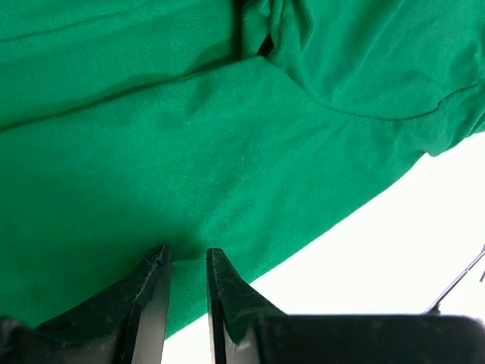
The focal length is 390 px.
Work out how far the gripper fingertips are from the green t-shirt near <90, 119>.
6.5cm.
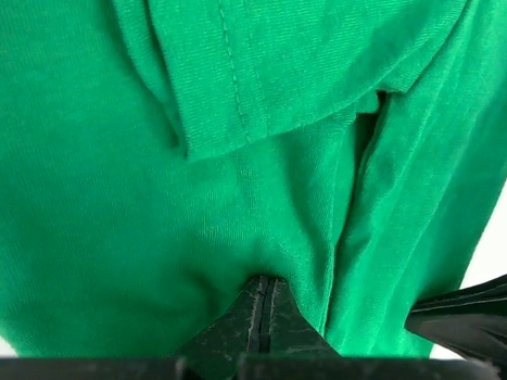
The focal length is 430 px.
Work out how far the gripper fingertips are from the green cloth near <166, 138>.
6.4cm.
